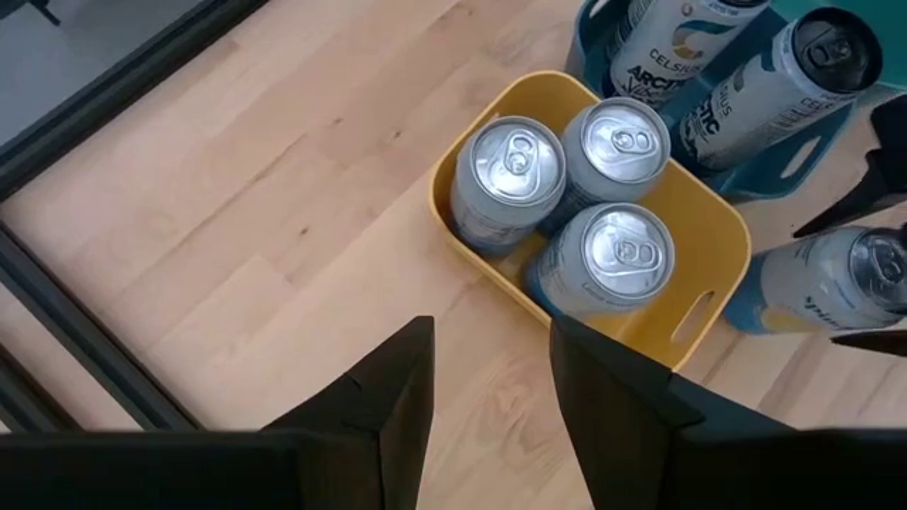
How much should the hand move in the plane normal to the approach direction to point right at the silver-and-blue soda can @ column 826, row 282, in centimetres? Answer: 21.4 cm right; 5.2 cm down.
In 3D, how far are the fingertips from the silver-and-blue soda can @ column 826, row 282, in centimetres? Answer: About 27.2 cm.
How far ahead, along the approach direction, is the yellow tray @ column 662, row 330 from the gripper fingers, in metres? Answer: About 0.213 m.
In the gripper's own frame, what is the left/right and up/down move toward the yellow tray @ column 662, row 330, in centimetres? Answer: 14.5 cm right; 11.5 cm down.
